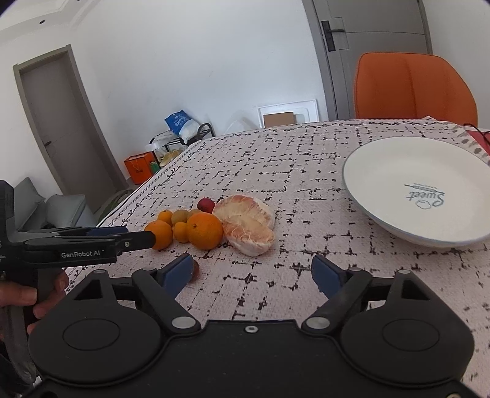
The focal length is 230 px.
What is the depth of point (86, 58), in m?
1.719
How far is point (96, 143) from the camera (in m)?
2.178
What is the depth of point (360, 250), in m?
0.191
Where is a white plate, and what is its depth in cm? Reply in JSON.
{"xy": [426, 189], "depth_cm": 21.6}
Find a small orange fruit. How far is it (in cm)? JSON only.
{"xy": [205, 228], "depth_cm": 23.5}
